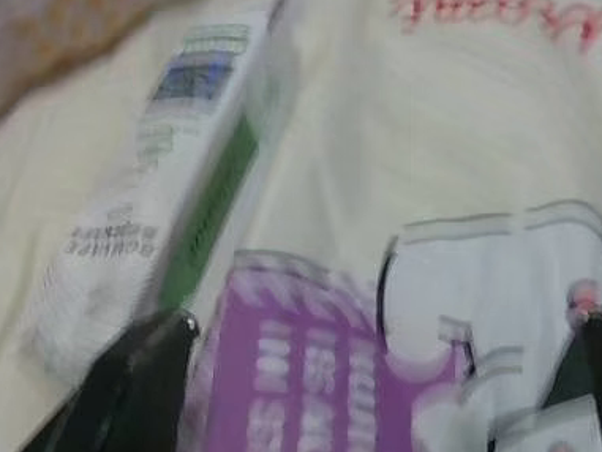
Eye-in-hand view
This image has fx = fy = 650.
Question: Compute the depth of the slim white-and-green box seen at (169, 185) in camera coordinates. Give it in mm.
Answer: 182 mm.

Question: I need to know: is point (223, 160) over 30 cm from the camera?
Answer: No.

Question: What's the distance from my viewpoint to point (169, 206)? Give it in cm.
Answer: 17.8 cm.

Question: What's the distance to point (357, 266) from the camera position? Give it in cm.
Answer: 21.0 cm.

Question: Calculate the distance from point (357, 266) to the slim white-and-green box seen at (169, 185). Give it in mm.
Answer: 65 mm.

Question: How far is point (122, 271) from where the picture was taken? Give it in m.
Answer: 0.167 m.

